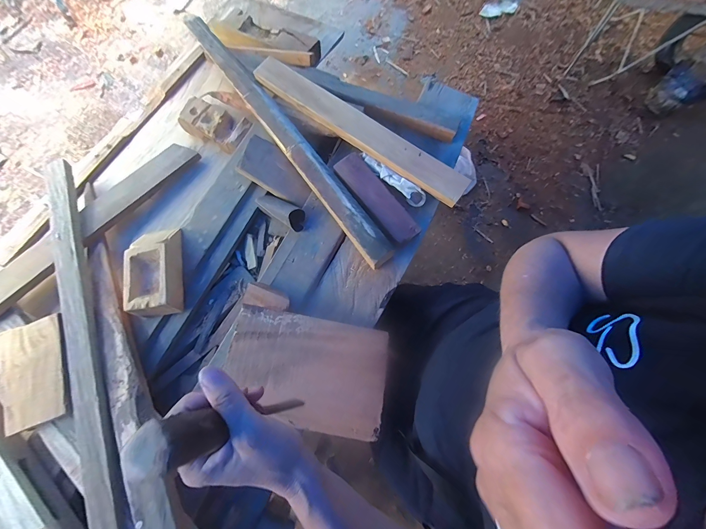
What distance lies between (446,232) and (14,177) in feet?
6.54

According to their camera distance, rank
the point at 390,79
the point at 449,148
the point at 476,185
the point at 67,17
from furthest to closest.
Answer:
the point at 67,17 > the point at 390,79 > the point at 476,185 > the point at 449,148

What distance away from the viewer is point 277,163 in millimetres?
546

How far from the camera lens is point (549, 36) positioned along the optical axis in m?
1.57

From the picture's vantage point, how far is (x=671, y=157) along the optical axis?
1.32 m

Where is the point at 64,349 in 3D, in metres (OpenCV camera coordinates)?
(-0.425, 0.126, 0.447)

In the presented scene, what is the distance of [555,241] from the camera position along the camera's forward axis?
30.1 centimetres

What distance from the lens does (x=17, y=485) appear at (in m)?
0.40

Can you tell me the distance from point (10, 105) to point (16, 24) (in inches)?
24.23

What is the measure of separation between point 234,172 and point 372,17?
1625mm

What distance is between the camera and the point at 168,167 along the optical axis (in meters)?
0.59

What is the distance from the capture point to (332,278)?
510mm

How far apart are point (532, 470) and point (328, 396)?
15.46 inches

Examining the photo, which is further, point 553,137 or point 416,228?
point 553,137

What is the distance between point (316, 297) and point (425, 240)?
831 millimetres

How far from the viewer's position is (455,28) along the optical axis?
1.60m

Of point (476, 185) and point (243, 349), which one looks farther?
point (476, 185)

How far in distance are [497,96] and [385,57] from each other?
59.9 centimetres

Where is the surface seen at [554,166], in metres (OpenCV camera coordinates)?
(0.884, -0.428, 1.326)

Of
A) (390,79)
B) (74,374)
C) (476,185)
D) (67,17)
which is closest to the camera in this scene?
(74,374)

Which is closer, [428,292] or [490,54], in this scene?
[428,292]

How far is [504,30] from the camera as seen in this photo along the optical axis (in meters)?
1.58

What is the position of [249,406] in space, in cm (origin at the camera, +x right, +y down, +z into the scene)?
(-8.0, 11.0, 23.4)
